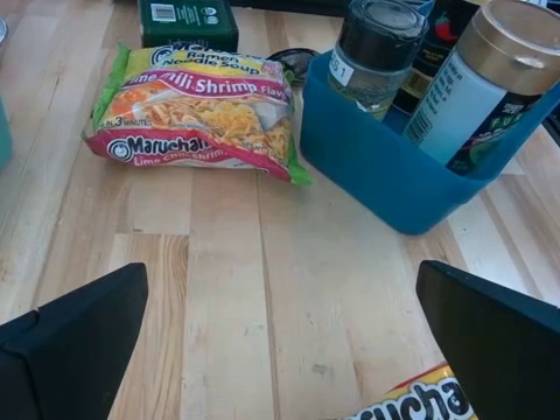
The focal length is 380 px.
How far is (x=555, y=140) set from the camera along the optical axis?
35.4 centimetres

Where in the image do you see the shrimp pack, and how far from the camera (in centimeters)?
(195, 111), 24.0 centimeters

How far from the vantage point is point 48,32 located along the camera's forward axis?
324 mm

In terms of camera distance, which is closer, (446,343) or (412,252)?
(446,343)

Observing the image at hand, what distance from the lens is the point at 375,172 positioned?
237 mm

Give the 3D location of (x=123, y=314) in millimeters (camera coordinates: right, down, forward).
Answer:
(-37, 25, 87)

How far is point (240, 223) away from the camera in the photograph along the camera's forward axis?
0.782 ft

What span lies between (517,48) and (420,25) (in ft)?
0.161

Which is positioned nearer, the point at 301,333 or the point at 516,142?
the point at 301,333

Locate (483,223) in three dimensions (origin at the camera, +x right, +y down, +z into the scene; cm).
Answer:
(14.3, 1.0, 27.6)

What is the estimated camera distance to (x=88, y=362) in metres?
0.072

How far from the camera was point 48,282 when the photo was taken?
0.629 ft

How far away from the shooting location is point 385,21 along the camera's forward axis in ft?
0.654

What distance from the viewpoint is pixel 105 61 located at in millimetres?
313

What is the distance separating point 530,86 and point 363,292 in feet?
0.469

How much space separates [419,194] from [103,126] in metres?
0.191

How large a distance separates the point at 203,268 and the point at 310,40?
0.281m

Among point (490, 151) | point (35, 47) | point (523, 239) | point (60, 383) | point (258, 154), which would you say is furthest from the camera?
point (35, 47)
